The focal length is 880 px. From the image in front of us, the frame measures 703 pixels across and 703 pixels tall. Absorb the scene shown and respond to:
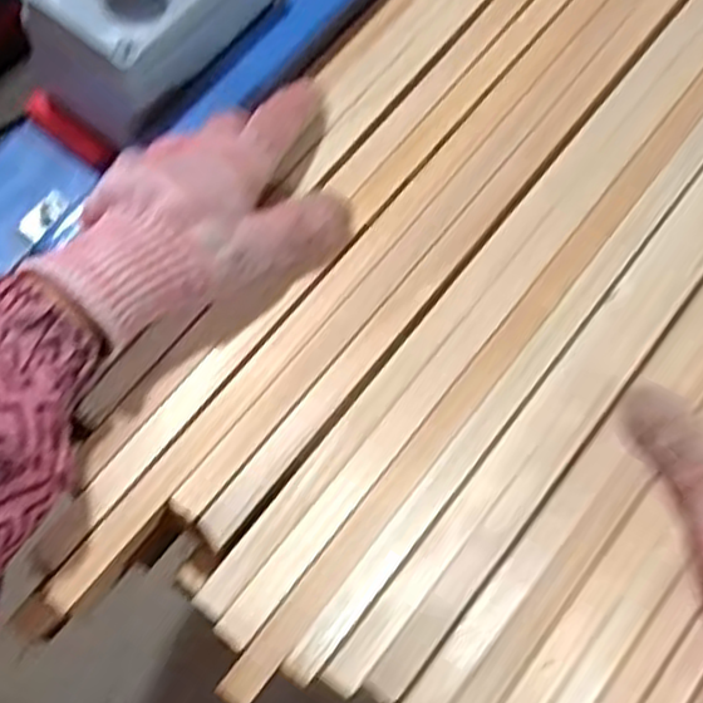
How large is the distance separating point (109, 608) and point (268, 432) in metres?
0.959

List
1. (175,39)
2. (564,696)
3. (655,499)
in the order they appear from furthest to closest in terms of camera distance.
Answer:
(175,39) → (655,499) → (564,696)

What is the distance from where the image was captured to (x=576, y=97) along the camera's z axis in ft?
1.608

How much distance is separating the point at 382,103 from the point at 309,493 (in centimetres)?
21.6

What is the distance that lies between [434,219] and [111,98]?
0.591 feet

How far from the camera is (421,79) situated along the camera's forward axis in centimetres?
48.7

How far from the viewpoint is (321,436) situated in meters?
0.399

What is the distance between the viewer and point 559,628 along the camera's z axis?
38.0cm

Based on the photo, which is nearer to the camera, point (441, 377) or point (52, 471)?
point (52, 471)

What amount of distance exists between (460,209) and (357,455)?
141mm

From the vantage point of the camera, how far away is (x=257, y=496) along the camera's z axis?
38.4 centimetres

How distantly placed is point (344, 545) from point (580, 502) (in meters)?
0.108

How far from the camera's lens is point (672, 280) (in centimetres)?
45.6

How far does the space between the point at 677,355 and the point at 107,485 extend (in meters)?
0.275

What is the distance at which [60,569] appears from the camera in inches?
14.18

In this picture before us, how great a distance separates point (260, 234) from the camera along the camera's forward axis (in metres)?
0.397

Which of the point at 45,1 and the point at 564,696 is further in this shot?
the point at 45,1

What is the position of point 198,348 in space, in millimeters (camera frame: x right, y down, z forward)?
(-72, -1, 407)

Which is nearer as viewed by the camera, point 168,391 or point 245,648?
point 245,648

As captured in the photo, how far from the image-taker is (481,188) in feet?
1.513

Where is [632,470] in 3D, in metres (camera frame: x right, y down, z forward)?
(0.125, 0.054, 0.412)

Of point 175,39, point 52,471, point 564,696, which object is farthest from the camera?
point 175,39

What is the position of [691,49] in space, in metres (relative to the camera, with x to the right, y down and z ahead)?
(0.181, -0.162, 0.511)
